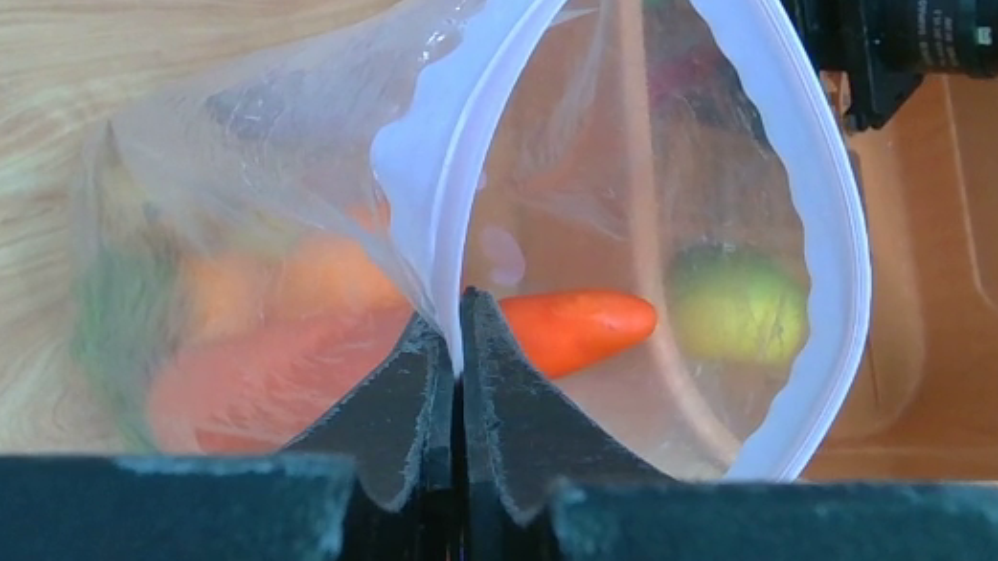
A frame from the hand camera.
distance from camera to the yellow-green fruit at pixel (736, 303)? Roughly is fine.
about 7 in
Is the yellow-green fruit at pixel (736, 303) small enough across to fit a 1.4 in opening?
yes
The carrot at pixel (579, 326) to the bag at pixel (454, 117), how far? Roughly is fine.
about 4 in
